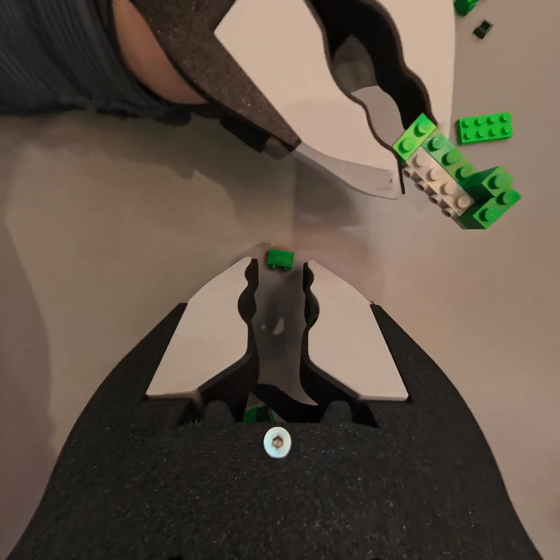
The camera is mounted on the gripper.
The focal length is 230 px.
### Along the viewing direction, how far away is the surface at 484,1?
0.155m

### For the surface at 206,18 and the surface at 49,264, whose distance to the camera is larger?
the surface at 49,264

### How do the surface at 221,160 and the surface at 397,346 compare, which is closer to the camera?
the surface at 397,346

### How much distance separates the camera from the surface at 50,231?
0.159m

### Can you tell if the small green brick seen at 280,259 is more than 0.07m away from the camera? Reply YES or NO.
YES

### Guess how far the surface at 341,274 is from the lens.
0.155m

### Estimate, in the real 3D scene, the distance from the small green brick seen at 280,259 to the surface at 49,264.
0.156m

